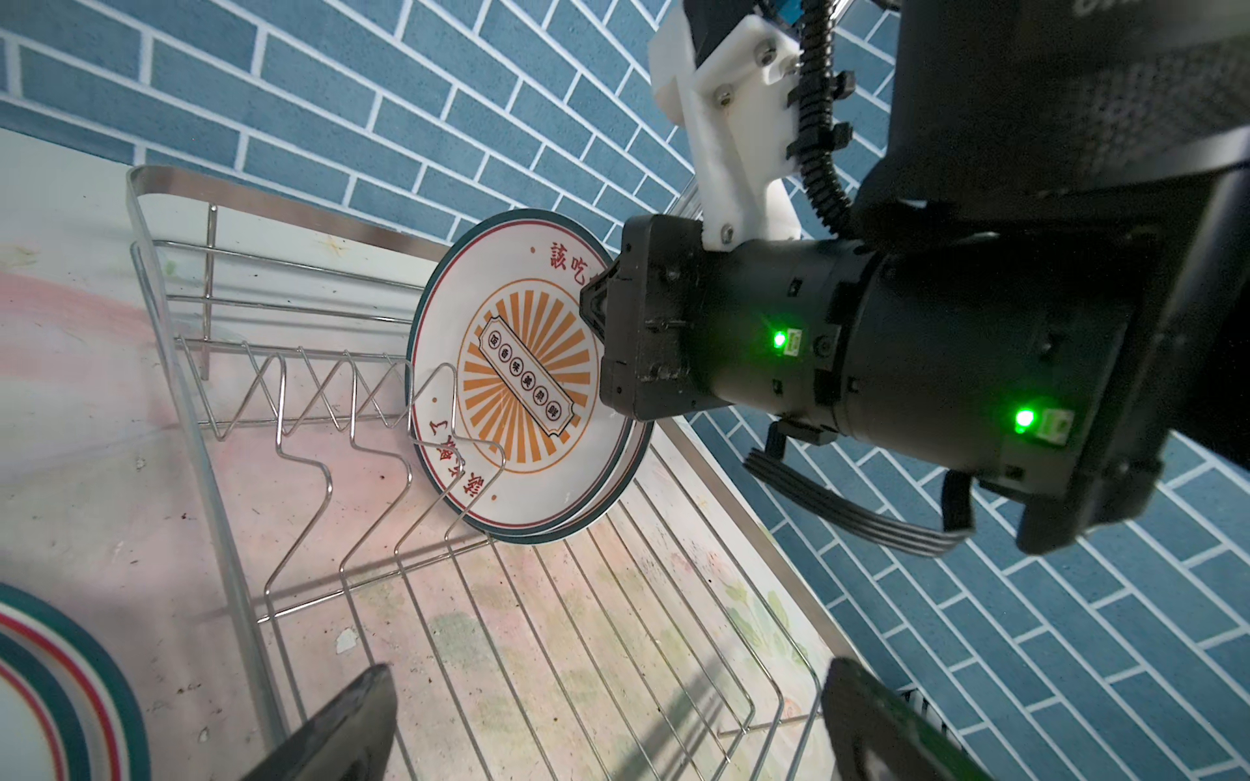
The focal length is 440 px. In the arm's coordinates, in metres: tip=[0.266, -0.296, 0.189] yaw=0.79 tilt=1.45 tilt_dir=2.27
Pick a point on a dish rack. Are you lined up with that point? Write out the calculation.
Dish rack: at (605, 652)
Going straight down, the gripper lands: below the picture
Offset right in the picture: about 0.129 m
Offset up in the picture: about 0.127 m
Picture right, in the arm's axes = (cos(yaw), sin(yaw)) = (cos(0.79), sin(0.79)) = (0.704, 0.710)
Picture up, in the arm's axes = (-sin(yaw), cos(yaw)) = (-0.710, 0.704)
Move = offset right * picture right + offset up * picture up = 0.129 * (0.704, 0.710) + 0.127 * (-0.710, 0.704) = (0.001, 0.181) m
Target = tip + move = (0.266, -0.296) + (0.001, 0.181) = (0.267, -0.115) m
Length of the move = sqrt(0.001^2 + 0.181^2) = 0.181 m
Lined up (within 0.02 m)? 0.181 >= 0.02, so no
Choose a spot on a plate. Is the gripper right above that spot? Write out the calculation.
Plate: at (497, 321)
Going straight down, the gripper lands: below the picture
Offset right in the picture: about -0.046 m
Offset up in the picture: about 0.231 m
Picture right, in the arm's axes = (cos(yaw), sin(yaw)) = (cos(0.79), sin(0.79)) = (0.704, 0.710)
Picture up, in the arm's axes = (-sin(yaw), cos(yaw)) = (-0.710, 0.704)
Move = offset right * picture right + offset up * picture up = -0.046 * (0.704, 0.710) + 0.231 * (-0.710, 0.704) = (-0.196, 0.130) m
Target = tip + move = (0.266, -0.296) + (-0.196, 0.130) = (0.070, -0.166) m
Length of the move = sqrt((-0.196)^2 + 0.130^2) = 0.235 m
Lined up (within 0.02 m)? 0.235 >= 0.02, so no
